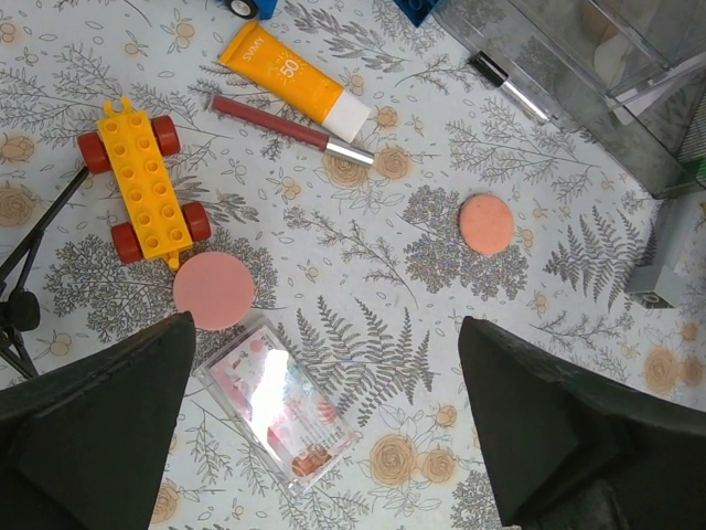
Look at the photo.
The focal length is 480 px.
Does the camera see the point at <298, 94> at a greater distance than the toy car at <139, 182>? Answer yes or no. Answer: Yes.
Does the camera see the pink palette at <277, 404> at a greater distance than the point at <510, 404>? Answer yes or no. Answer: Yes.
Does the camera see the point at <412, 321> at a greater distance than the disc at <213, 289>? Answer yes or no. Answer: Yes.
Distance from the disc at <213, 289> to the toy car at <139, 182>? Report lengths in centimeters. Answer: 8.5
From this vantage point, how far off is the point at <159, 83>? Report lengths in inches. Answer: 13.4
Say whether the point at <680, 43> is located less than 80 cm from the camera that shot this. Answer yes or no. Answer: Yes.
